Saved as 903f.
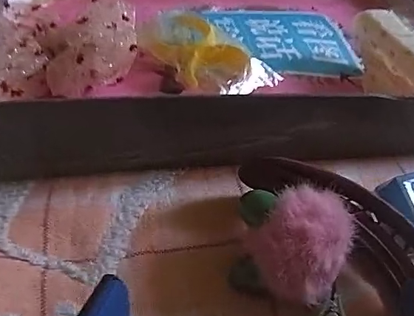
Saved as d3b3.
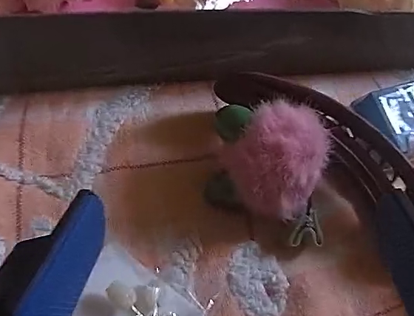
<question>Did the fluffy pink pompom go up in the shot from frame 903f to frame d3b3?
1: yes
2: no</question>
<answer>1</answer>
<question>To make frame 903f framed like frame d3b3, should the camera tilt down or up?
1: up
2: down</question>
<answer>2</answer>
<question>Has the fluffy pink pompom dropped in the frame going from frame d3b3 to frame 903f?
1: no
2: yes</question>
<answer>2</answer>
